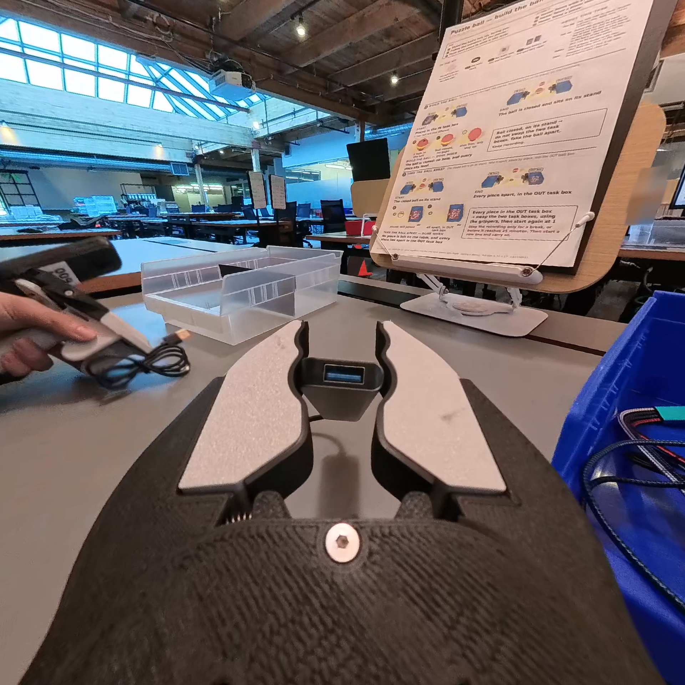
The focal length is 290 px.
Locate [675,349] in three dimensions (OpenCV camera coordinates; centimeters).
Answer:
(31.3, 0.7, 27.0)

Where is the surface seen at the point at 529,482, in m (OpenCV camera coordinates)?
(0.041, 0.031, 0.064)

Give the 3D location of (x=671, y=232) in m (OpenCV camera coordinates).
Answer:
(1.463, -0.491, 1.278)

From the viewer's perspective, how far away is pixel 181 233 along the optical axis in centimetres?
471.5

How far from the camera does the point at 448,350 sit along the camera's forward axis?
0.394 metres

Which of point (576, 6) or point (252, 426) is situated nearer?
point (252, 426)

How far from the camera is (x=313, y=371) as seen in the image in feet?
0.370

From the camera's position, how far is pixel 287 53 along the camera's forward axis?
488.2 centimetres

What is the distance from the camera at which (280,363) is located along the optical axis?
0.099 m

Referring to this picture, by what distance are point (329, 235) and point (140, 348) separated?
2.276 meters

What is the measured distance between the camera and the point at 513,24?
451 millimetres

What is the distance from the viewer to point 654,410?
0.254 meters

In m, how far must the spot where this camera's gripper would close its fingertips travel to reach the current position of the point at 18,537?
0.230

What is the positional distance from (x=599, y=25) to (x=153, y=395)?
0.716 m

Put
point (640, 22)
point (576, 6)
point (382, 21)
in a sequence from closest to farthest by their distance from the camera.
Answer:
point (640, 22), point (576, 6), point (382, 21)

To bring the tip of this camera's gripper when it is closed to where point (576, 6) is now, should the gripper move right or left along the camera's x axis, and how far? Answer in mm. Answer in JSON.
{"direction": "right", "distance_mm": 326}

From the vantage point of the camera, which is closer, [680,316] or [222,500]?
[222,500]

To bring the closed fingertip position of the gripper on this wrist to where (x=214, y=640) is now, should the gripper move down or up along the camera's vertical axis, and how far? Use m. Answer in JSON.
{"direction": "down", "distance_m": 0.049}

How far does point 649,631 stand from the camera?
0.101m

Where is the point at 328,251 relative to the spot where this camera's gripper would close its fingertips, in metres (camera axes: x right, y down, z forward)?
(-0.030, -0.180, 0.448)

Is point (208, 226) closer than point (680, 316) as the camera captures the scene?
No

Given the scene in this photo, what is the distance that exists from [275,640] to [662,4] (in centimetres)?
66.2

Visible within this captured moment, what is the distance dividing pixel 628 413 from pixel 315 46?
657.0cm

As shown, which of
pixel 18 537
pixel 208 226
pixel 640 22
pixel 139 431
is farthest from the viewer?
pixel 208 226

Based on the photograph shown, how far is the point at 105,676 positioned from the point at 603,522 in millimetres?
169

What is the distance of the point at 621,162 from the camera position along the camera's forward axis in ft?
1.090

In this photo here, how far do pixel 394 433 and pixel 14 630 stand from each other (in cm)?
20.6
